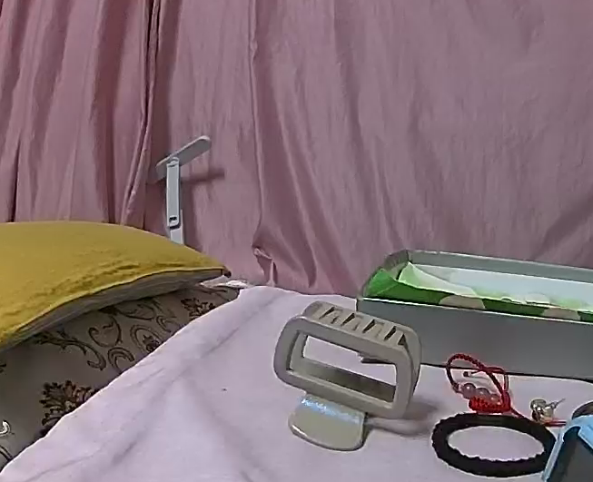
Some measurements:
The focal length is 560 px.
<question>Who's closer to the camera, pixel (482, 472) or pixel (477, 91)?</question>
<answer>pixel (482, 472)</answer>
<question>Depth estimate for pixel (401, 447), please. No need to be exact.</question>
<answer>around 0.2 m</answer>
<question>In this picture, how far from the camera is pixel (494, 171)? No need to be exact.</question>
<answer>around 1.3 m</answer>
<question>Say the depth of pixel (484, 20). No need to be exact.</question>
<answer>around 1.3 m</answer>
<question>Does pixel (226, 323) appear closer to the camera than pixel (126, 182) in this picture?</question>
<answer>yes</answer>
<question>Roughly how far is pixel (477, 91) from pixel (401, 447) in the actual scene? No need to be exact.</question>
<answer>around 1.2 m</answer>
